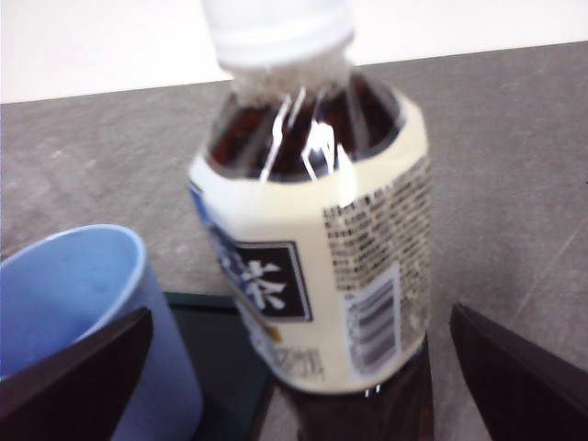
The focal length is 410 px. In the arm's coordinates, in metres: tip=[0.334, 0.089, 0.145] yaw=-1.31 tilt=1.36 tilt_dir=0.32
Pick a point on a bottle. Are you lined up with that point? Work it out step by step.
Bottle: at (317, 231)
Where the gripper would land if lowered vertically: (304, 318)
Offset right in the picture ≈ 0.014 m
Offset up in the picture ≈ -0.024 m (measured parallel to the ground, though from here the point appears above the landing spot)
Picture right, in the arm's axes = (cos(yaw), sin(yaw)) = (cos(-1.31), sin(-1.31)) = (0.258, -0.966)
Picture up, in the arm's axes = (-sin(yaw), cos(yaw)) = (0.966, 0.258)
Move = offset right * picture right + offset up * picture up = 0.014 * (0.258, -0.966) + (-0.024) * (0.966, 0.258) = (-0.020, -0.020) m
Goal = tip + move = (0.334, 0.089) + (-0.020, -0.020) = (0.314, 0.069) m
Distance to move = sqrt((-0.020)^2 + (-0.020)^2) = 0.028 m
Lined up (within 0.02 m)? 0.028 >= 0.02, so no
